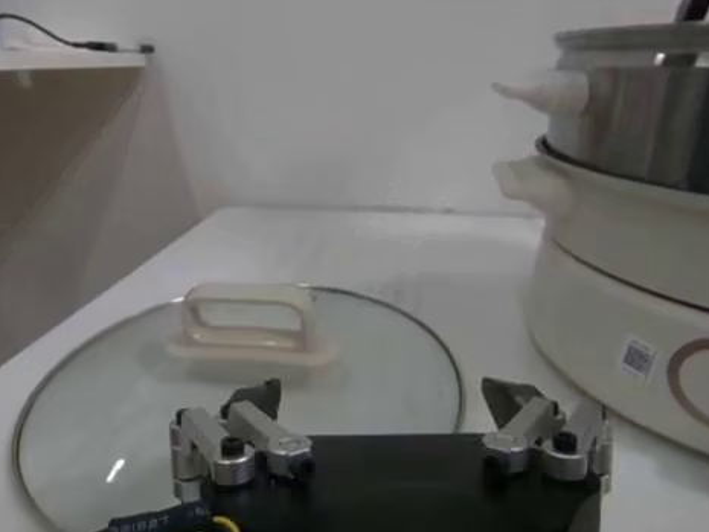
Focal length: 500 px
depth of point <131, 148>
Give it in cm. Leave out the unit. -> 74.0
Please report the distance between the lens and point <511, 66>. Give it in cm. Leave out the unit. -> 63.1
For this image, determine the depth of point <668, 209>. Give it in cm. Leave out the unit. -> 24.9
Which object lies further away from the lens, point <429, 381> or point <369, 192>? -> point <369, 192>
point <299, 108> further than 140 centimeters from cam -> no
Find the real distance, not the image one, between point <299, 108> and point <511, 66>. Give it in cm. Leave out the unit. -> 28.2
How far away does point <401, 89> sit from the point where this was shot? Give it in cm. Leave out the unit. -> 66.1
